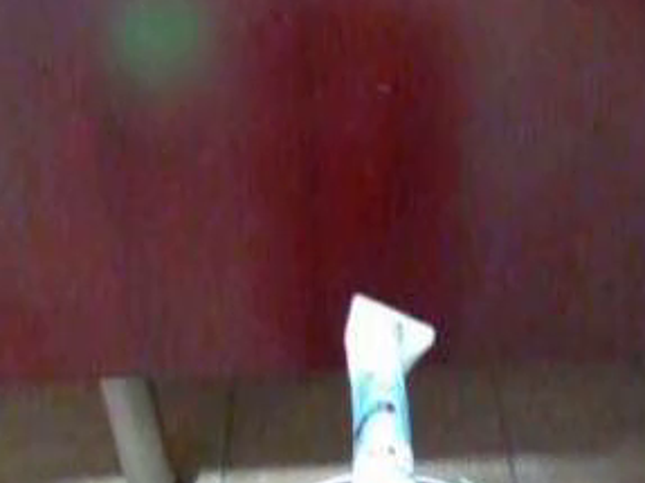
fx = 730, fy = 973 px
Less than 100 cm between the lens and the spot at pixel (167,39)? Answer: yes
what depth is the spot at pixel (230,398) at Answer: roughly 81.7 cm
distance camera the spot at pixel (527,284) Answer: roughly 54.1 cm
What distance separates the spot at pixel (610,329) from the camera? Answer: roughly 56.2 cm
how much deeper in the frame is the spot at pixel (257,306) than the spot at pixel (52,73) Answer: roughly 8.7 cm
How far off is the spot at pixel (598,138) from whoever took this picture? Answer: roughly 48.4 cm
